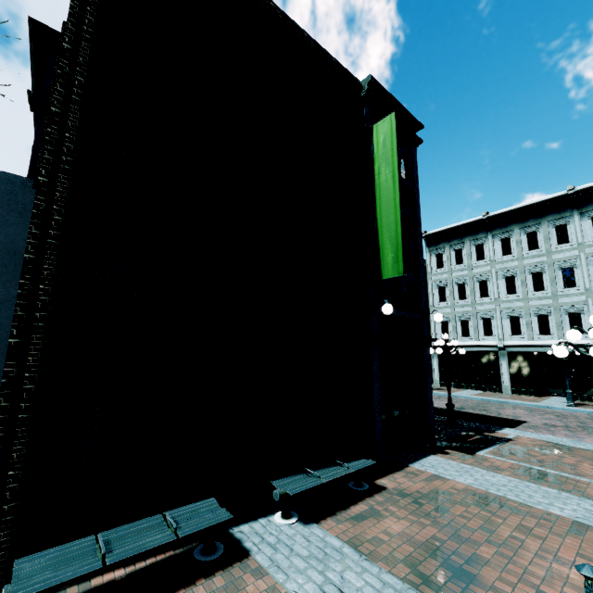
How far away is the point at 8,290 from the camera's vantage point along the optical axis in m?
8.41

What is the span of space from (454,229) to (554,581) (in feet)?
82.7

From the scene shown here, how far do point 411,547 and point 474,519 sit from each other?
1.64 meters

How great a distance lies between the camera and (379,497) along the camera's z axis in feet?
20.0

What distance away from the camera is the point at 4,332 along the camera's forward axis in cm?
825

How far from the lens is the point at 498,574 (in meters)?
4.02

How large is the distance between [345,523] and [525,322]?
2201cm

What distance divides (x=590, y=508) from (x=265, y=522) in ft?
20.5

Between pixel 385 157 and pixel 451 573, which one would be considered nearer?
pixel 451 573

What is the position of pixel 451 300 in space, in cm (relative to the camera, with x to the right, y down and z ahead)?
(1304, 35, 2491)

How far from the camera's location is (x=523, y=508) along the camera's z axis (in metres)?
5.74

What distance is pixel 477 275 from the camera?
78.0 feet

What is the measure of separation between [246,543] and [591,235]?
25.5 meters

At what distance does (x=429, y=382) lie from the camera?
10.1 m

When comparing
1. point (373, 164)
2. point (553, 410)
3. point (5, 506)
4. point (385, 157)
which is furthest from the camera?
point (553, 410)

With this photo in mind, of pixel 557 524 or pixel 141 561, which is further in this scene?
pixel 557 524

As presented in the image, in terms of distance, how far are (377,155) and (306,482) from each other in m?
8.99

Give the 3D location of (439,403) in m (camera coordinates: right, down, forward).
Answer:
(8.62, 6.44, 17.84)

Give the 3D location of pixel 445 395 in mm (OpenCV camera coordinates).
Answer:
(10447, 6932, 20828)

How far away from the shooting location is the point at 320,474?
582cm

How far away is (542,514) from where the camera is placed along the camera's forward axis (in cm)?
553

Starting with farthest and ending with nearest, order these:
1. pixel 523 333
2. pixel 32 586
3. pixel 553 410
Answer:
pixel 523 333, pixel 553 410, pixel 32 586

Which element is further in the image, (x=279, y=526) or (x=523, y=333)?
(x=523, y=333)
